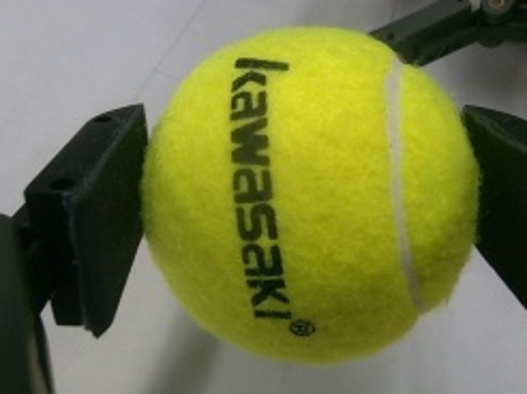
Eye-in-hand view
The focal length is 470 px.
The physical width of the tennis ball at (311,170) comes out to 5.4 centimetres.
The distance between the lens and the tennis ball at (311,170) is 6.2 centimetres.
